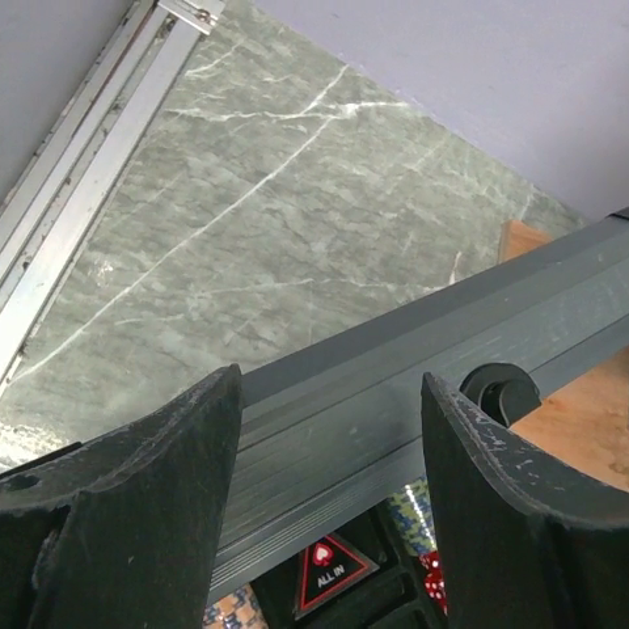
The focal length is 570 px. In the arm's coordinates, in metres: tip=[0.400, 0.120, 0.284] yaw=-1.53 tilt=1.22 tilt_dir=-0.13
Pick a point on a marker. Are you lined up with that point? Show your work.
Marker: at (332, 573)
Going straight down, the gripper lands at: (314, 390)
Gap right in the picture ~ 0.114 m
Gap up in the picture ~ -0.083 m
Picture right, in the arm's axes = (cos(yaw), sin(yaw)) = (cos(-1.53), sin(-1.53)) = (0.041, -0.999)
Picture up, in the arm's axes = (-sin(yaw), cos(yaw)) = (0.999, 0.041)
Move = gap right * picture right + gap up * picture up = 0.114 * (0.041, -0.999) + (-0.083) * (0.999, 0.041) = (-0.078, -0.117) m
New position = tip + move = (0.400, 0.120) + (-0.078, -0.117) = (0.322, 0.003) m
Distance to move = sqrt((-0.078)**2 + (-0.117)**2) = 0.141 m
Lined up (within 0.02 m)? 0.141 >= 0.02, so no
